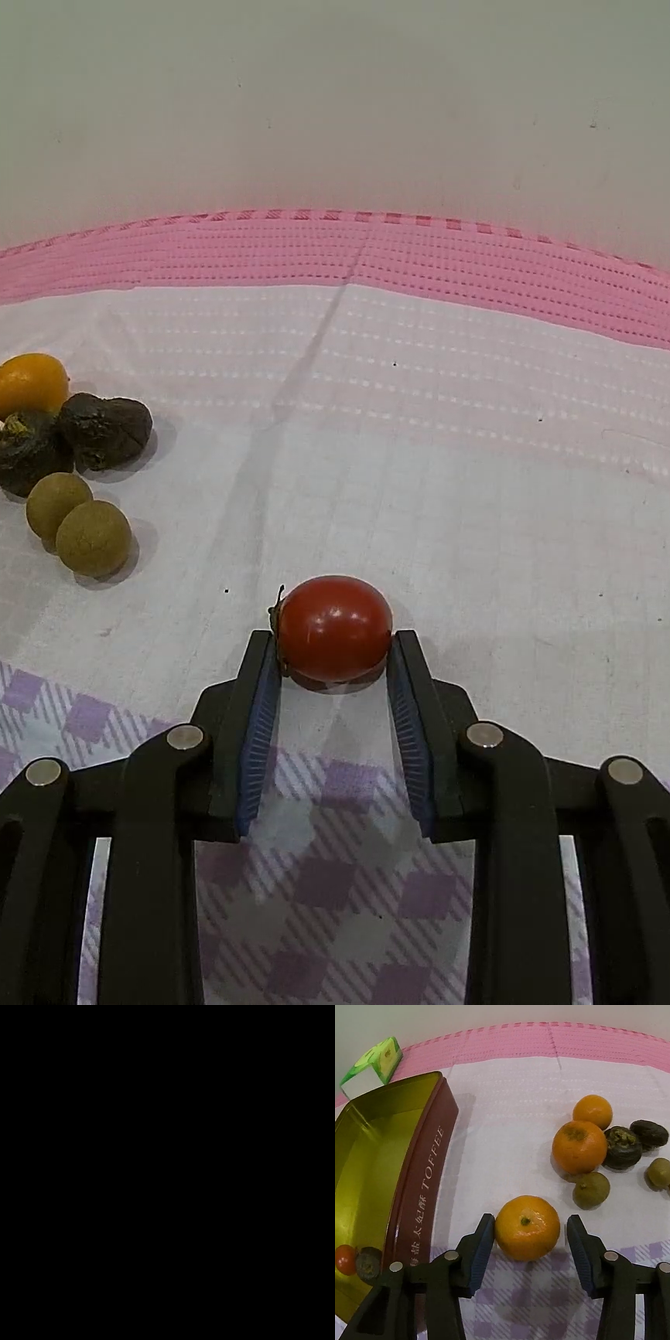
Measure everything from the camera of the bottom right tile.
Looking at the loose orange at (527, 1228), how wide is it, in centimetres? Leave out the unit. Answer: 4.1
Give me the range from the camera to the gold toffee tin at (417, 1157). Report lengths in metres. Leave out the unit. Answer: 0.122
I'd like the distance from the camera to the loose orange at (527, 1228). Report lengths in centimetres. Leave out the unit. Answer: 10.5
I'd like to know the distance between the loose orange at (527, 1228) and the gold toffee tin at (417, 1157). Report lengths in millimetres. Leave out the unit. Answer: 92
